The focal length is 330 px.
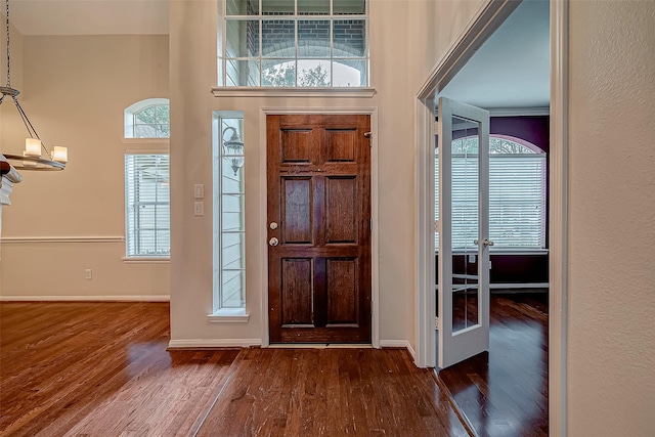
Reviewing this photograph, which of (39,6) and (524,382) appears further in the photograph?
(39,6)

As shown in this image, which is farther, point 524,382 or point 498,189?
point 498,189

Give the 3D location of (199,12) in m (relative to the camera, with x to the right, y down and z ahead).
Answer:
(-1.09, -1.74, 2.79)

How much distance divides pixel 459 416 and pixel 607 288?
143 cm

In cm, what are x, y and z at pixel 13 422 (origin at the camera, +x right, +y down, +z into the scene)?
(-176, 115, 185)

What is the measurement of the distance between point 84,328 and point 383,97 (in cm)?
374

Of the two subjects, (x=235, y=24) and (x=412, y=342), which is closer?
(x=412, y=342)

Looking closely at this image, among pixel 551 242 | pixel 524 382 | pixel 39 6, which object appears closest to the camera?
pixel 551 242

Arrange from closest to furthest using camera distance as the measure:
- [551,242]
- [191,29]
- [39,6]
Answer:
1. [551,242]
2. [191,29]
3. [39,6]

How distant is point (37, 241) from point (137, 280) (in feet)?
4.79

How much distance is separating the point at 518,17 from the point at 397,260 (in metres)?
2.07

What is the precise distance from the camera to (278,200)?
112 inches

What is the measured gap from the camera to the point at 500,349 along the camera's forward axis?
283 centimetres

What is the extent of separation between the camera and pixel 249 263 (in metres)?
2.85

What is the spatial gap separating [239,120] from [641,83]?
3.01 metres

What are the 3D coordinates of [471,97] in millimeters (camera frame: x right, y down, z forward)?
(1884, -1582, 4316)

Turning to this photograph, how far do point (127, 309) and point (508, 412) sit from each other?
4.14 m

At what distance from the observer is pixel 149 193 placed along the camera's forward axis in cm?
459

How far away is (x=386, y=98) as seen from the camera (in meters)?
2.81

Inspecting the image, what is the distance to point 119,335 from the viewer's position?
126 inches

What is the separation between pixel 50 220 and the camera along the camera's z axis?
14.7 feet

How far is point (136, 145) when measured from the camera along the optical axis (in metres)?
4.47

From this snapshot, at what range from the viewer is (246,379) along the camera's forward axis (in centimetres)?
232
